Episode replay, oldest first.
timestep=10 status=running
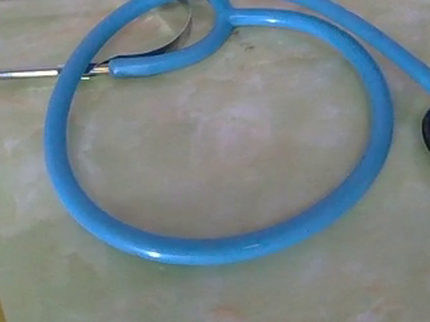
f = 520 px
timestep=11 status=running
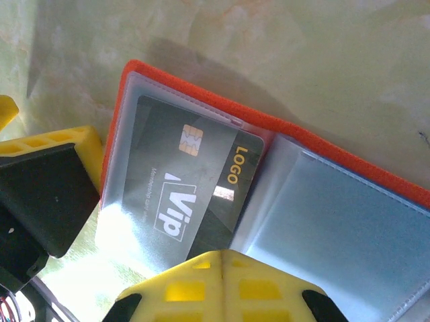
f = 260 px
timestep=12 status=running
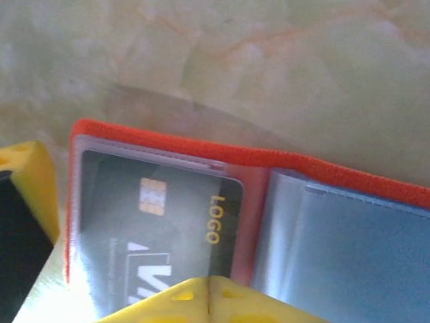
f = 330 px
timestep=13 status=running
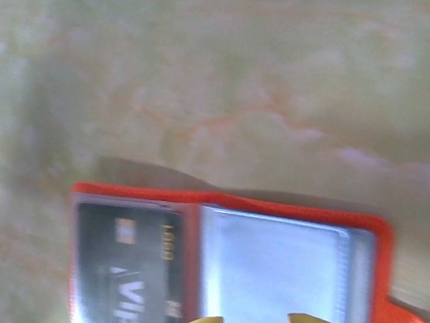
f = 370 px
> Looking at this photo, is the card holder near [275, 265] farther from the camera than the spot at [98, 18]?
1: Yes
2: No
2
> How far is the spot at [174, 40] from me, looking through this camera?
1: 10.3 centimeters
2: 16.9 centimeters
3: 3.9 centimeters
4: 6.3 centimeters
2
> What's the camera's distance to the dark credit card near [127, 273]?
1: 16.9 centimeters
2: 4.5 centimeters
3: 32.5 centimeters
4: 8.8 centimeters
1
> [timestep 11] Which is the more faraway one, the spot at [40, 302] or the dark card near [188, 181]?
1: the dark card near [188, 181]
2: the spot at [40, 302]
2
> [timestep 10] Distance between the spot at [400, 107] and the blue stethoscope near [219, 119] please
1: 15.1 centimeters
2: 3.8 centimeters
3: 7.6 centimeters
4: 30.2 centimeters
3
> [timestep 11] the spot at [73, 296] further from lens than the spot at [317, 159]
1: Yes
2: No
1
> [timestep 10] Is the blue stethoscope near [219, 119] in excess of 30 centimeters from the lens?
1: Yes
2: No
2
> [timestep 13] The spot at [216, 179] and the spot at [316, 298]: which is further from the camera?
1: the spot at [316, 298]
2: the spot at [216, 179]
2
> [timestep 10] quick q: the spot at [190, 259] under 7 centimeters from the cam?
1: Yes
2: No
2
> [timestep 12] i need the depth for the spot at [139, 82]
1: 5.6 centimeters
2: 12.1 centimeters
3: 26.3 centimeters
2
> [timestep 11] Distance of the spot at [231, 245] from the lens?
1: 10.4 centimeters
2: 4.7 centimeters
1
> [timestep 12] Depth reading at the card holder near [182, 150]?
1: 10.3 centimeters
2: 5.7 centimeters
1
